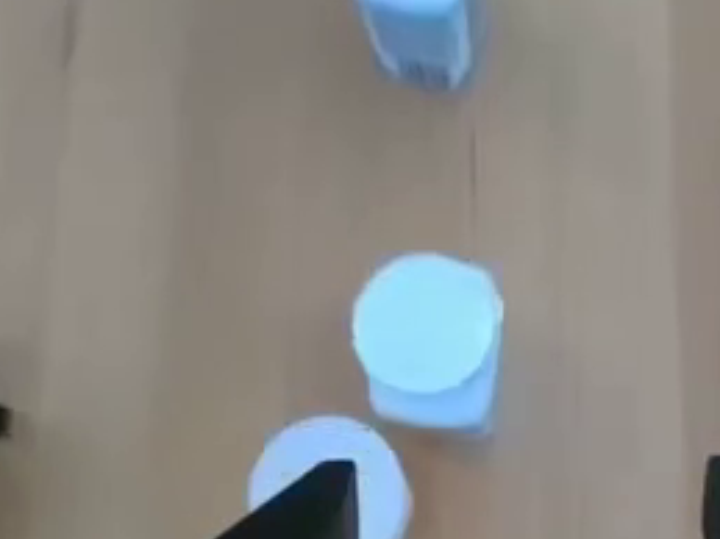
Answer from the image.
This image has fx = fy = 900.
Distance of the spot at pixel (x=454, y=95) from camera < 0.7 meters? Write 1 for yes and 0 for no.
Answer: 1
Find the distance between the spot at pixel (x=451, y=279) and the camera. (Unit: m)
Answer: 0.243 meters
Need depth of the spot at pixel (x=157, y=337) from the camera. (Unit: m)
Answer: 0.344 meters
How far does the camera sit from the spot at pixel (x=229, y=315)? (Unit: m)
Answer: 0.341 meters
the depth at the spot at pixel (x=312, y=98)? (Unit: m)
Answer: 0.360 meters
